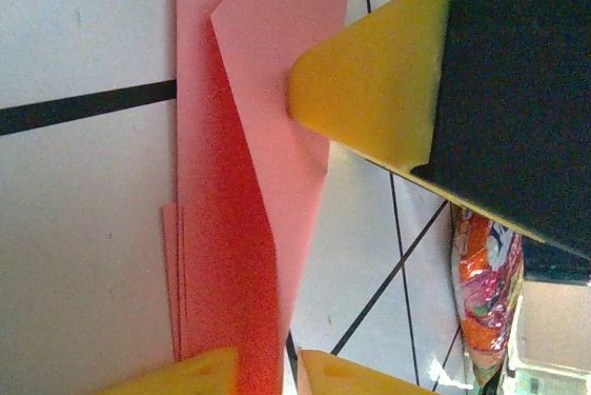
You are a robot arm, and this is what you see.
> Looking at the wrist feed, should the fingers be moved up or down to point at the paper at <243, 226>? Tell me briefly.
Up, in the image.
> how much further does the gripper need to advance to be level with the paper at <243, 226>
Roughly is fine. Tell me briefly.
3 cm forward.
